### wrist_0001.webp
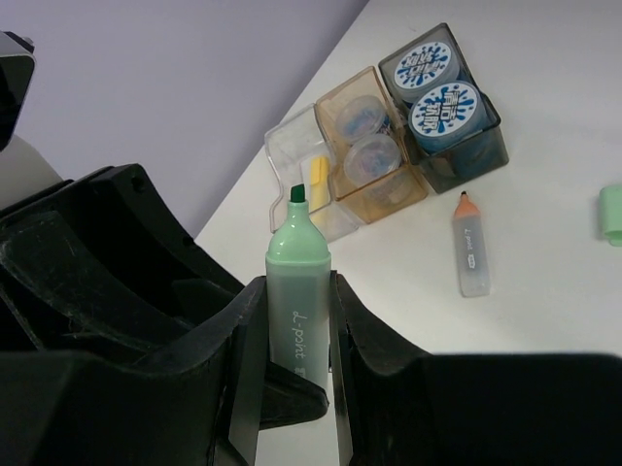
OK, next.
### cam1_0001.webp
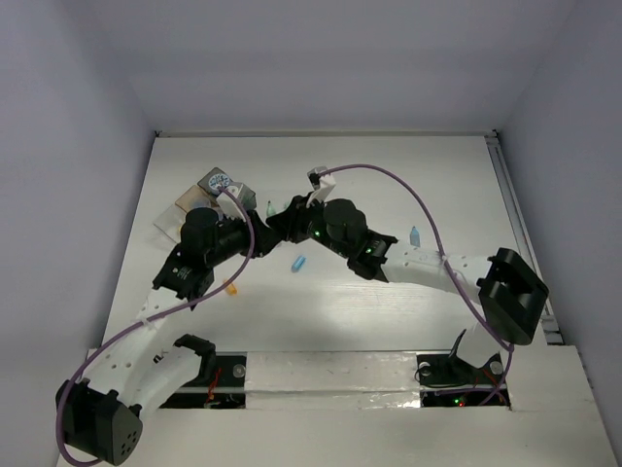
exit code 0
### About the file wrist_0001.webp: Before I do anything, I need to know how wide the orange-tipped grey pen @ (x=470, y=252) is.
Approximately 1.0 inches.

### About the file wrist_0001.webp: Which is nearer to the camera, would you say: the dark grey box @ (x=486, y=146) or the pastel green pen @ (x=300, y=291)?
Pretty sure it's the pastel green pen.

